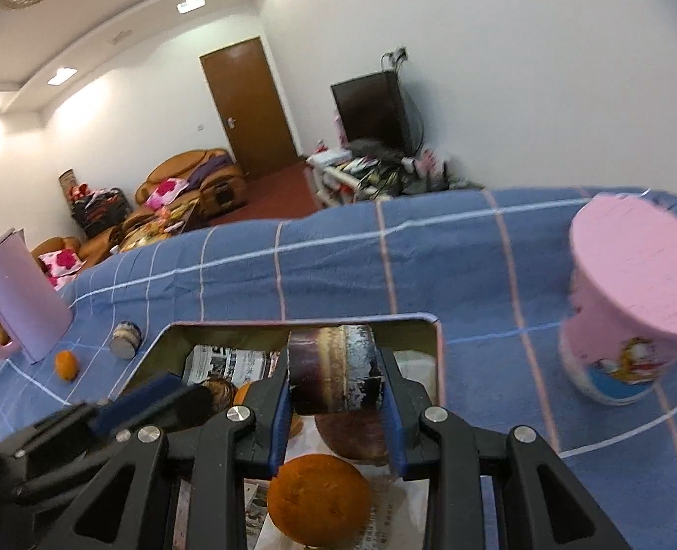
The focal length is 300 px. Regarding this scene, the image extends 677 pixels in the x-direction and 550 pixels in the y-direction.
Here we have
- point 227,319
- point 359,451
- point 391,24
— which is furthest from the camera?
point 391,24

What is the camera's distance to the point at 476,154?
43.40 inches

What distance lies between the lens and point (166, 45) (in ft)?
8.986

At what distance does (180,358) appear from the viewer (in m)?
0.220

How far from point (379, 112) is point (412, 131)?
0.673ft

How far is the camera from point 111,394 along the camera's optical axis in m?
0.221

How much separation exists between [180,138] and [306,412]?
4.416m

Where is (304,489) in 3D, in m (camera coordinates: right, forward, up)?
(-0.014, 0.102, -0.088)

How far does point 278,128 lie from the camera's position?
3920 mm

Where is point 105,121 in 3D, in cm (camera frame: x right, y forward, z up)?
(-324.8, 286.4, 216.8)

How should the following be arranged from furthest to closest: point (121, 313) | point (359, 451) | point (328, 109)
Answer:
1. point (328, 109)
2. point (121, 313)
3. point (359, 451)

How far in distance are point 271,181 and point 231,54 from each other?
201.0 cm

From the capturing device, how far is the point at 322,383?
95mm

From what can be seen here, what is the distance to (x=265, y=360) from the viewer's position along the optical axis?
209 millimetres

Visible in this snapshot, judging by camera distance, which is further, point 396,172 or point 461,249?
point 396,172

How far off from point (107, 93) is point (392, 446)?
4910 mm

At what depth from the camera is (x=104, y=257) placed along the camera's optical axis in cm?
244.3

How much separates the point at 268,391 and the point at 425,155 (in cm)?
139.4

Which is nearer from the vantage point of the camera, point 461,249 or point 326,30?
point 461,249

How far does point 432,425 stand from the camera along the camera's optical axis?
74 mm

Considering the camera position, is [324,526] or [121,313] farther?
[121,313]

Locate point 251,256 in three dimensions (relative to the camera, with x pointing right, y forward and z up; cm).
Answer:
(-7.7, 26.0, 1.7)

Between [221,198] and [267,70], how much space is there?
6.899 ft
